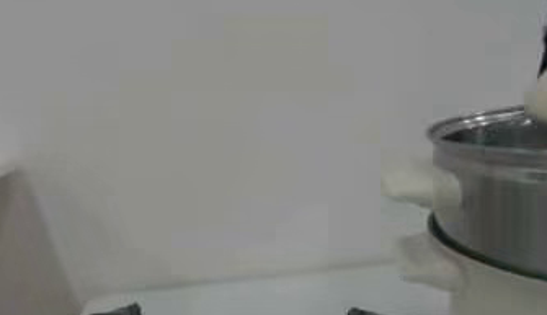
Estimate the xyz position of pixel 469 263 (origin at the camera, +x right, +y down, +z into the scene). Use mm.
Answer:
(126, 69, 357)

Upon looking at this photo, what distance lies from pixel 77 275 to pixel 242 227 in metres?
0.247

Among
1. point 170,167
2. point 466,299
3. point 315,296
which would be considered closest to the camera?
point 466,299

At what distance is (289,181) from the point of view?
0.733m

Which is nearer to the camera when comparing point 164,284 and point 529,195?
point 529,195

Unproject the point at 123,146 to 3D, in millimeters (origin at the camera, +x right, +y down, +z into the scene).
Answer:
(-204, -15, 716)

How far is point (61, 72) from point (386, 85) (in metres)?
0.429

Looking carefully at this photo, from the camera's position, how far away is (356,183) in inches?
29.03

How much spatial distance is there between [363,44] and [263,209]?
0.252 metres

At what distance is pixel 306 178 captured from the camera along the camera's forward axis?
73.3 centimetres

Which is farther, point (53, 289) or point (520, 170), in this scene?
point (53, 289)

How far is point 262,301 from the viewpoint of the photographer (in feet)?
2.172

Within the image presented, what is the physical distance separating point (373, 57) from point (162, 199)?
33.7 cm

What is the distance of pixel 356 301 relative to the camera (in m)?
0.637

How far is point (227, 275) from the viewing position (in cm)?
74.5

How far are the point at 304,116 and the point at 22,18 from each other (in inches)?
15.49

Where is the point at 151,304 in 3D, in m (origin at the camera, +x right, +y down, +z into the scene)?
(-0.162, 0.193, 0.686)

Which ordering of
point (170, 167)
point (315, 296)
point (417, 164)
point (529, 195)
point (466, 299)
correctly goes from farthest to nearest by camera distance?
point (170, 167) → point (315, 296) → point (417, 164) → point (466, 299) → point (529, 195)

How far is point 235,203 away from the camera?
0.733 m

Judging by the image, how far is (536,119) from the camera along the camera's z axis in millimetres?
453

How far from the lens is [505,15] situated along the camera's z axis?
71.5cm

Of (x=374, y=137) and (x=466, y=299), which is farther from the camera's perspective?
(x=374, y=137)
